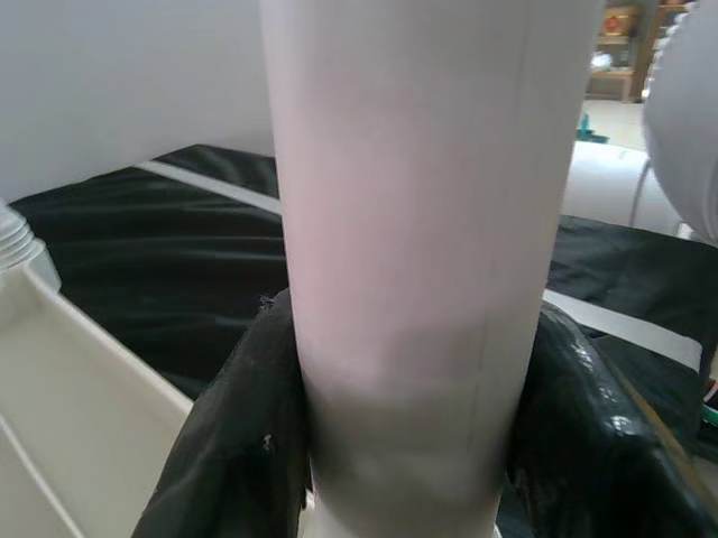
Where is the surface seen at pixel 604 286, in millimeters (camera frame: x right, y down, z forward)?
(157, 14, 289)

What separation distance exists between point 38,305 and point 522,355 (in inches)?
11.80

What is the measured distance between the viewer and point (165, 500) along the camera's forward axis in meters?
0.056

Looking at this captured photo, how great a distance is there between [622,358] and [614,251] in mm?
107

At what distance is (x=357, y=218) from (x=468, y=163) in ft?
0.046

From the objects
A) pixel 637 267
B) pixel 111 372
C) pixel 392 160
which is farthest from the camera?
pixel 637 267

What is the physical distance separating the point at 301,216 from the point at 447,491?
45 millimetres

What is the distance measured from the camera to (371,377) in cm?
5.9

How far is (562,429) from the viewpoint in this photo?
5.9cm

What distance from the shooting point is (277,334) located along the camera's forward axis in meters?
0.068

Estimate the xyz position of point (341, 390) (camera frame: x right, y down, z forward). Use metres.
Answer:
(-0.002, 0.017, 0.062)

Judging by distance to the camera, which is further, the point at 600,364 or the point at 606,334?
the point at 606,334

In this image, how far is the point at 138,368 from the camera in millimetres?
210

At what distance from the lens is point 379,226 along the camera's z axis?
53 millimetres

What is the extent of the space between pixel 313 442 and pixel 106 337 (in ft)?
0.659

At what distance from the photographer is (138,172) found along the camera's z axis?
562mm

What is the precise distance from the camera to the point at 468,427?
0.202ft

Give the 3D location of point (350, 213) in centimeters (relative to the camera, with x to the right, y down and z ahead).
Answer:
(-0.1, -0.6, 5.3)

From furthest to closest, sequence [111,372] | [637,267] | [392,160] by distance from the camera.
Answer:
[637,267] > [111,372] > [392,160]

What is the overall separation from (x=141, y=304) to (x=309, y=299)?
26.2 cm

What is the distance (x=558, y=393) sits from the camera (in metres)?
0.061

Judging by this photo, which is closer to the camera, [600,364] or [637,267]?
[600,364]
